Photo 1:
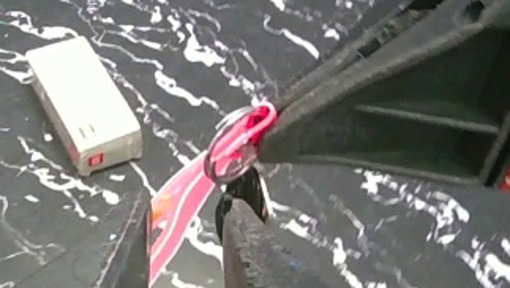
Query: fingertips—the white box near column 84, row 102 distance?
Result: 360 mm
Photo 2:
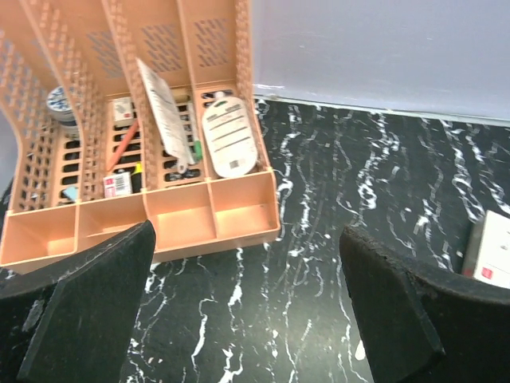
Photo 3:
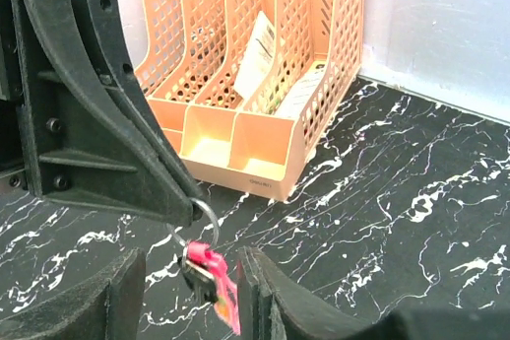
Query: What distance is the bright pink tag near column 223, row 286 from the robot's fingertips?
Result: 59 mm
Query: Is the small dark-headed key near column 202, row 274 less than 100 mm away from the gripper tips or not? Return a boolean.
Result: True
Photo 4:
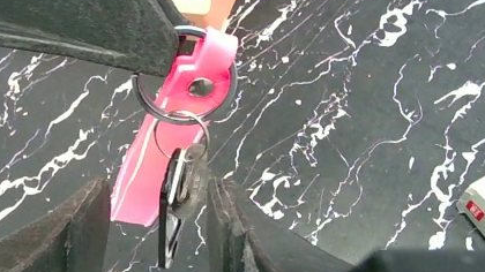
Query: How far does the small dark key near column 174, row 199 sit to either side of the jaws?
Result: Right: 6 mm
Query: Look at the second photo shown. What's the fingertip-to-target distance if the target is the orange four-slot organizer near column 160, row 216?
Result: 305 mm
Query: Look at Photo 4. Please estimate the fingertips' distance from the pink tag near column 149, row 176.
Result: 6 mm
